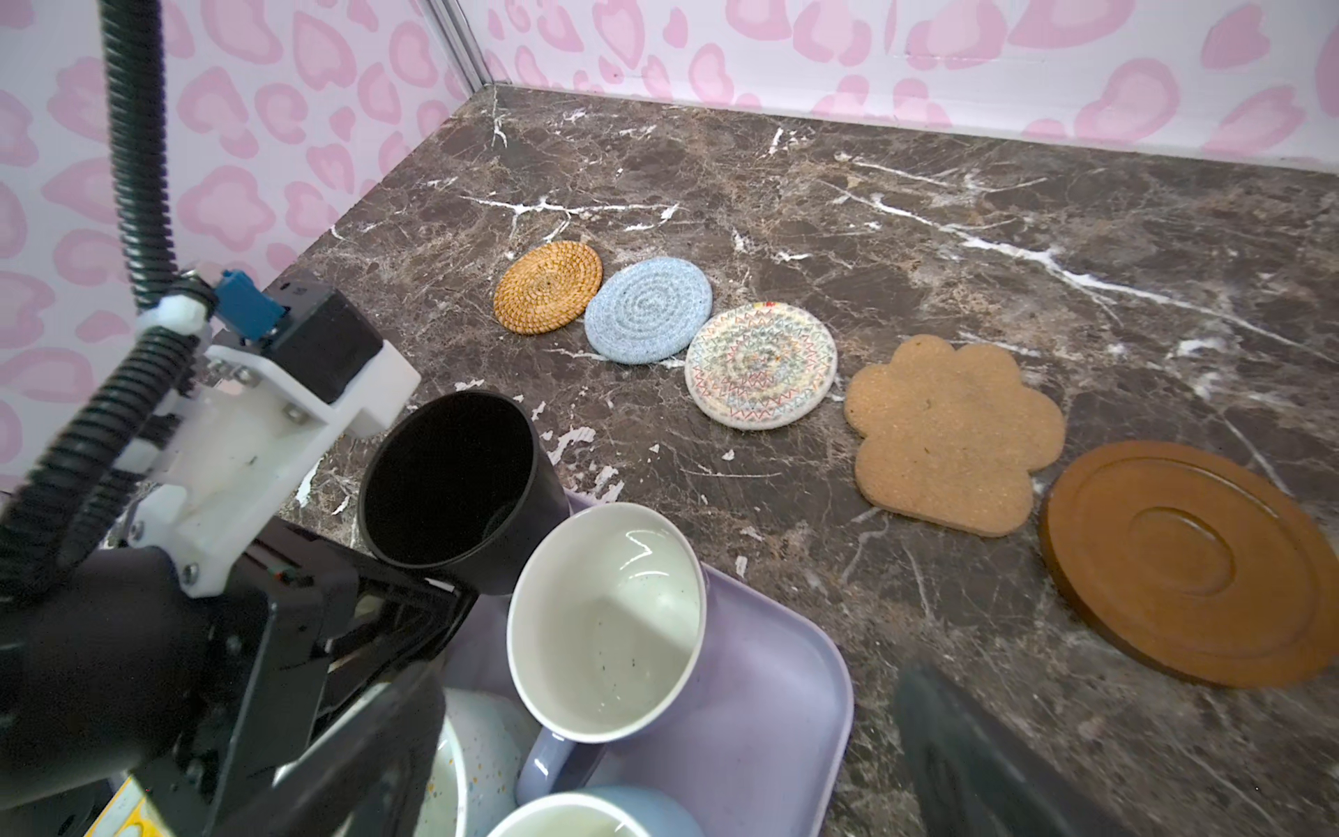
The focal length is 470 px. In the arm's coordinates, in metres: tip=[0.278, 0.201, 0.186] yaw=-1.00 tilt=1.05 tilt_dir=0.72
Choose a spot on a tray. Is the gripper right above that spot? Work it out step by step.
Tray: at (746, 748)
Going straight down, the gripper lands at: (744, 715)
Error right in the picture ≈ 0.000 m
Error up in the picture ≈ -0.013 m
Picture right, in the arm's axes = (cos(yaw), sin(yaw)) = (cos(-1.00), sin(-1.00)) = (0.540, -0.841)
Picture up, in the arm's axes = (-sin(yaw), cos(yaw)) = (0.841, 0.540)
Move = error right * picture right + error up * picture up = 0.000 * (0.540, -0.841) + (-0.013) * (0.841, 0.540) = (-0.011, -0.007) m
Target = tip + move = (0.278, 0.201) + (-0.011, -0.007) = (0.267, 0.194) m
Length of the move = sqrt((-0.011)^2 + (-0.007)^2) = 0.013 m
Lined up (within 0.02 m)? 0.013 < 0.02, so yes
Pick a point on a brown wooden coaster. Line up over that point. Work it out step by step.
Brown wooden coaster: at (551, 283)
Going straight down, the gripper lands at: (744, 715)
Error right in the picture ≈ -0.145 m
Error up in the picture ≈ 0.321 m
Picture right, in the arm's axes = (cos(yaw), sin(yaw)) = (cos(-1.00), sin(-1.00)) = (0.540, -0.841)
Picture up, in the arm's axes = (-sin(yaw), cos(yaw)) = (0.841, 0.540)
Move = error right * picture right + error up * picture up = -0.145 * (0.540, -0.841) + 0.321 * (0.841, 0.540) = (0.192, 0.295) m
Target = tip + move = (0.278, 0.201) + (0.192, 0.295) = (0.470, 0.496) m
Length of the move = sqrt(0.192^2 + 0.295^2) = 0.352 m
Lined up before the move (within 0.02 m)? 0.352 >= 0.02, so no
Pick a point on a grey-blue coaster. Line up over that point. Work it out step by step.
Grey-blue coaster: at (648, 309)
Going straight down, the gripper lands at: (744, 715)
Error right in the picture ≈ -0.052 m
Error up in the picture ≈ 0.270 m
Picture right, in the arm's axes = (cos(yaw), sin(yaw)) = (cos(-1.00), sin(-1.00)) = (0.540, -0.841)
Picture up, in the arm's axes = (-sin(yaw), cos(yaw)) = (0.841, 0.540)
Move = error right * picture right + error up * picture up = -0.052 * (0.540, -0.841) + 0.270 * (0.841, 0.540) = (0.199, 0.190) m
Target = tip + move = (0.278, 0.201) + (0.199, 0.190) = (0.477, 0.391) m
Length of the move = sqrt(0.199^2 + 0.190^2) = 0.275 m
Lined up before the move (within 0.02 m)? 0.275 >= 0.02, so no
